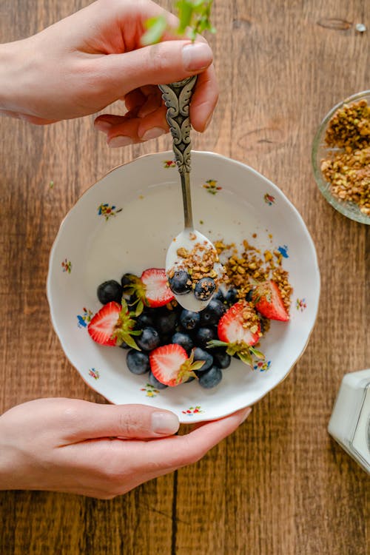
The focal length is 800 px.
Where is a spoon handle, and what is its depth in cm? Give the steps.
Location: (181, 135)
Edges: (178, 81), (189, 228)
Apparent span = √((189 − 178)² + (228 − 81)²) = 147 px
Physical span ≈ 9.1 cm
Distance from the camera = focal length × physical span ÷ apparent span = 800 × 9.1 ÷ 147 = 49.5 cm
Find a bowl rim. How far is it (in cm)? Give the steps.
Location: (219, 157)
Edges: (50, 261), (319, 286)
Apparent span = √((319 − 50)² + (286 − 261)²) = 270 px
Physical span ≈ 18.6 cm
Distance from the camera = focal length × physical span ÷ apparent span = 800 × 18.6 ÷ 270 = 55.1 cm
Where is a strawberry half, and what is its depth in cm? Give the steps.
Location: (239, 332)
Edges: (238, 301), (242, 361)
Apparent span = √((242 − 238)² + (361 − 301)²) = 60 px
Physical span ≈ 4.2 cm
Distance from the camera = focal length × physical span ÷ apparent span = 800 × 4.2 ÷ 60 = 56.0 cm
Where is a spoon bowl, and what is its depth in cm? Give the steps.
Location: (181, 263)
Edges: (188, 229), (194, 311)
Apparent span = √((194 − 188)² + (311 − 229)²) = 82 px
Physical span ≈ 5.7 cm
Distance from the camera = focal length × physical span ÷ apparent span = 800 × 5.7 ÷ 82 = 55.6 cm
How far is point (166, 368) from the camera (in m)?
0.561
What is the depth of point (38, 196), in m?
0.592
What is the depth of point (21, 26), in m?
0.583
